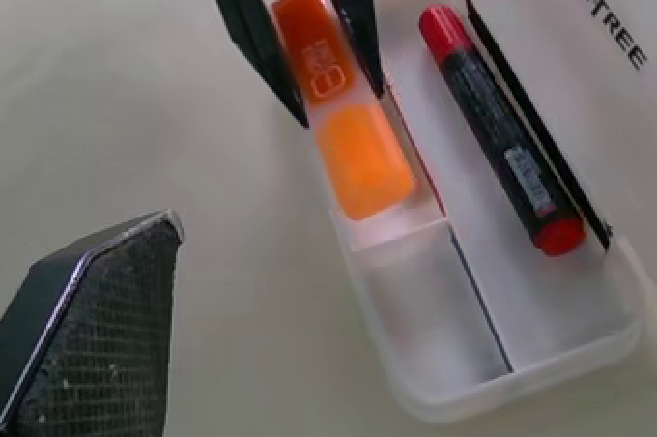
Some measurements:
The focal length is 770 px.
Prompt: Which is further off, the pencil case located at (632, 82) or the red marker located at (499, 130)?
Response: red marker

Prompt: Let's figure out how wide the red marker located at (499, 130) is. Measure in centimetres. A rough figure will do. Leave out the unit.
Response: 2

